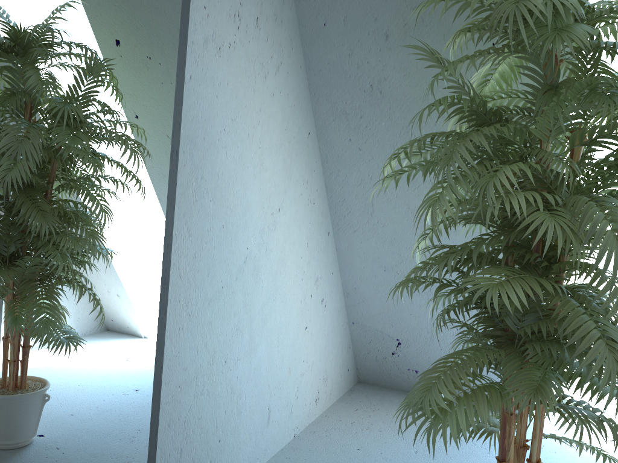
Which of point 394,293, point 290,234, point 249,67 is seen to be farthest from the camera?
point 290,234

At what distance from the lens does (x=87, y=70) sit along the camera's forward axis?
4.29 feet

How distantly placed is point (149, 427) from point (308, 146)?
1452mm

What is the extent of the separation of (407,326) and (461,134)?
1835 millimetres

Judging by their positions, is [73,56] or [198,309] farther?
[198,309]

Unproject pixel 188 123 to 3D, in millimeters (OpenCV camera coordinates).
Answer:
(-376, -337, 1673)

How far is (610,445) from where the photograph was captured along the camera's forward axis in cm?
298

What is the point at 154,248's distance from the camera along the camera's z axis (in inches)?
63.1

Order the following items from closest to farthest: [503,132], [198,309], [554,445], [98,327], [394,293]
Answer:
[98,327], [503,132], [394,293], [198,309], [554,445]

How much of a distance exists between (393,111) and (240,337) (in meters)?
1.20

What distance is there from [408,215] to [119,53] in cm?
172

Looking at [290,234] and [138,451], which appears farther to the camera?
[290,234]

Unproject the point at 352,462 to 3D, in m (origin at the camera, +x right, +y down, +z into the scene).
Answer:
(0.20, 1.09, 2.52)

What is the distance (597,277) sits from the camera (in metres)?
1.34

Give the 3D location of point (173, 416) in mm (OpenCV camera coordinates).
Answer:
(-441, 602, 1741)

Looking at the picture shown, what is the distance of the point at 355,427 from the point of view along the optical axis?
2940 millimetres

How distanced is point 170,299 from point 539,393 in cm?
107

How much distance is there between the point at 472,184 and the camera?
6.09 ft

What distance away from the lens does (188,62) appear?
164 cm

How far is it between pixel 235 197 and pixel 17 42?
3.13 ft

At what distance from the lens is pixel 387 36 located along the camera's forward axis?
7.31 feet

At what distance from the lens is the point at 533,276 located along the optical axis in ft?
4.43

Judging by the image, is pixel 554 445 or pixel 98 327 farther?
pixel 554 445
